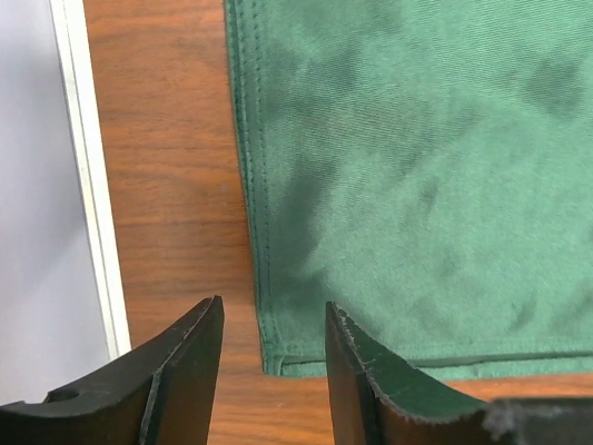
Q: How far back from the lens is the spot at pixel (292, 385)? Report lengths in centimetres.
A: about 19.1cm
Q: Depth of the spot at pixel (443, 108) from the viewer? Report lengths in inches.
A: about 5.9in
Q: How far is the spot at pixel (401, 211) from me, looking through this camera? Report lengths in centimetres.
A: about 16.3cm
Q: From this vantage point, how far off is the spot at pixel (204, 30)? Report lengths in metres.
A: about 0.144m
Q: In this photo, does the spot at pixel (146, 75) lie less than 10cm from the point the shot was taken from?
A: no
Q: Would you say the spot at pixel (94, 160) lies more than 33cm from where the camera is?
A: no
